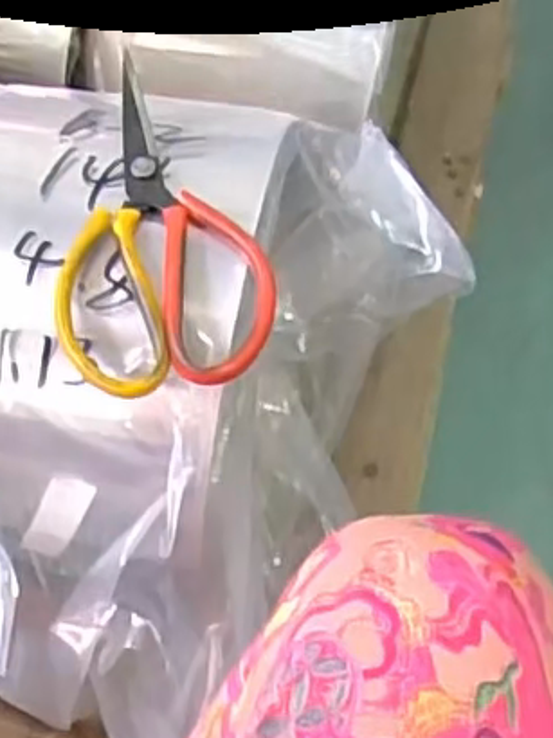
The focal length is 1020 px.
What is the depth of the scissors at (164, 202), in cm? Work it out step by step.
Opposite edges: (125, 51), (221, 384)
Actual span parallel to the image plane ≈ 15.2 cm
Span in pixels = sqrt((221 - 125)^2 + (384 - 51)^2) = 347 px
Distance = focal length * actual span / span in pixels = 1020 * 15.2 / 347 = 44.7 cm
